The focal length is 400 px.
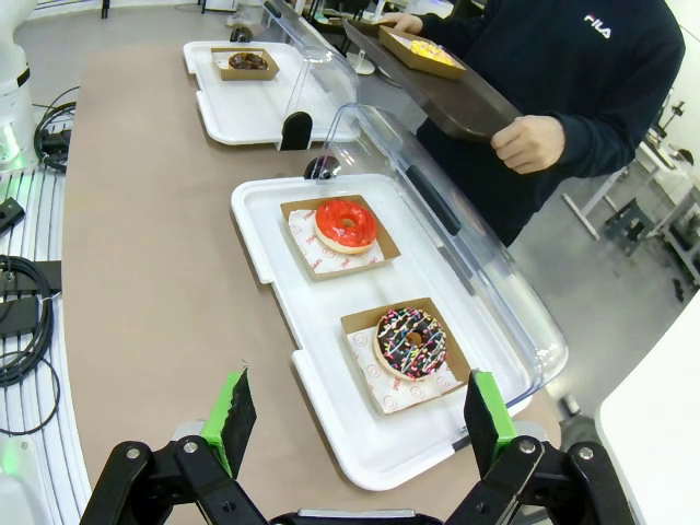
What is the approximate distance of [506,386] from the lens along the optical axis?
51.6 centimetres

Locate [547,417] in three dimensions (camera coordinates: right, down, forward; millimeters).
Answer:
(290, 213, 508)

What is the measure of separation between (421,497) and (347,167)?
1.820 feet

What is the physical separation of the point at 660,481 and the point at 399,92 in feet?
10.932

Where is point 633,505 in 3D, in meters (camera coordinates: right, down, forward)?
(0.501, 0.412, 0.480)

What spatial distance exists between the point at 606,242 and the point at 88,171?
137.45 inches

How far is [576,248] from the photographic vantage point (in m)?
2.610

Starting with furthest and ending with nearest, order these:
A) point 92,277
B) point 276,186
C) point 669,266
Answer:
1. point 669,266
2. point 276,186
3. point 92,277

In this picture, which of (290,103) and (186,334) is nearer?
(186,334)

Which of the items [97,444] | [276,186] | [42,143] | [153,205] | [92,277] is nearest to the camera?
[97,444]

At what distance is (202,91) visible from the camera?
69.2 centimetres

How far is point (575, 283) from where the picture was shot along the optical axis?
2349 mm

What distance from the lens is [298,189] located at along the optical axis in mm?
603

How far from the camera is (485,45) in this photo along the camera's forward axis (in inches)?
26.44

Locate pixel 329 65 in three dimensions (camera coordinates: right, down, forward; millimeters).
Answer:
(-36, -363, 630)

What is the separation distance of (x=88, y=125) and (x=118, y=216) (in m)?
0.259

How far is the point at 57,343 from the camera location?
48.8cm

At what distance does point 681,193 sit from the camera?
3.483 metres

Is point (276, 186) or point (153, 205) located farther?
point (276, 186)

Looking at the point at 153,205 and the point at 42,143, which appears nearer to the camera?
the point at 153,205

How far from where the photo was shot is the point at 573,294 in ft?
7.470

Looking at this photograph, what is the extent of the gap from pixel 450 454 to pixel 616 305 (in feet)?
8.727

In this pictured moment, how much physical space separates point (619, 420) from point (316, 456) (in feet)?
1.855
